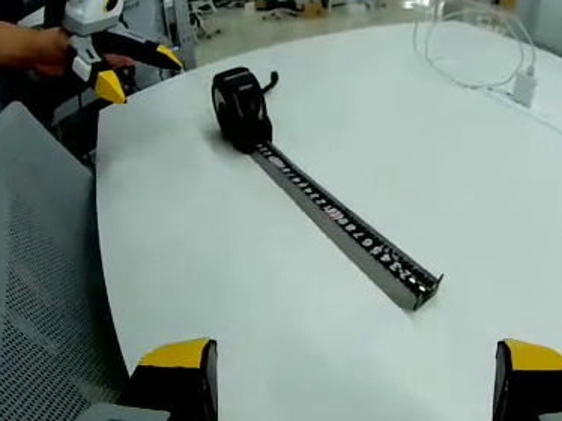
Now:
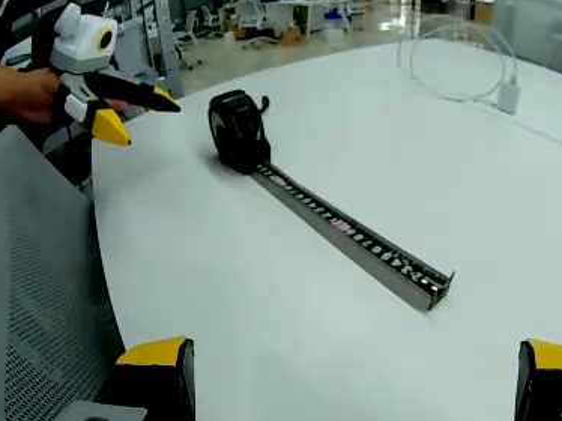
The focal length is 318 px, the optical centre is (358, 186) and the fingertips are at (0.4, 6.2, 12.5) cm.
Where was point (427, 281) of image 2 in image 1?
[414, 280]
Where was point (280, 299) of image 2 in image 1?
[267, 287]
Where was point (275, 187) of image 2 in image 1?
[273, 168]
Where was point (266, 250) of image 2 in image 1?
[258, 234]
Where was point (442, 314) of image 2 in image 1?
[429, 316]
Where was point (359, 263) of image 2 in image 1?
[350, 256]
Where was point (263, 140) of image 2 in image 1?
[265, 119]
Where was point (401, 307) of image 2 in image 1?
[388, 305]
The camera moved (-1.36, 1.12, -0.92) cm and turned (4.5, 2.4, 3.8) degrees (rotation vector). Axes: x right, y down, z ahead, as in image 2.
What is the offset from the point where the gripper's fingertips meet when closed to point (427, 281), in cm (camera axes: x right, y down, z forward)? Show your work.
Match in image 1: (414, 280)
Lens distortion: small
Corrected for the turn = (414, 280) rotated by (-4.5, -2.4, -3.8) degrees = (409, 303)
Shift in y = 303 - 281 = 22 px
Pixels from centre = 303 - 186 = 117 px
Depth = (focal length * move down - pixels from centre * move ahead) / shift = (318 * 1.12 - 117 * (-0.92)) / 22 = (356.16 - (-107.64)) / 22 = 463.8 / 22 = 21.1 cm
Right of the camera ~ 4.8 cm
Down from the camera ~ 6.6 cm
From the fingertips = (right, down, depth) - fingertips = (4.8, 6.6, 21.1) - (0.4, 6.2, 12.5) = (4.4, 0.4, 8.6) cm
Would closing now pinch that exact spot? no
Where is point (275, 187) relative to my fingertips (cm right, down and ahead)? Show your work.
Match in image 1: (273, 168)
Lens distortion: small
Corrected for the turn = (273, 168) rotated by (-4.5, -2.4, -3.8) degrees = (258, 199)
Shift in x = 258 - 275 = -17 px
Pixels from centre = 258 - 358 = -100 px
Depth = (focal length * move right - pixels from centre * move ahead) / shift = (318 * (-1.36) - (-100) * (-0.92)) / (-17) = (-432.48 - 92) / (-17) = -524.48 / (-17) = 30.9 cm
Right of the camera = (x - centre x) * depth / focal length = (275 - 358) * 30.9 / 318 = -8.1 cm
Down from the camera = (y - centre y) * depth / focal length = (187 - 186) * 30.9 / 318 = 0.1 cm
From the fingertips = (right, down, depth) - fingertips = (-8.1, 0.1, 30.9) - (0.4, 6.2, 12.5) = (-8.5, -6.1, 18.4) cm
Would closing now pinch that exact spot? no
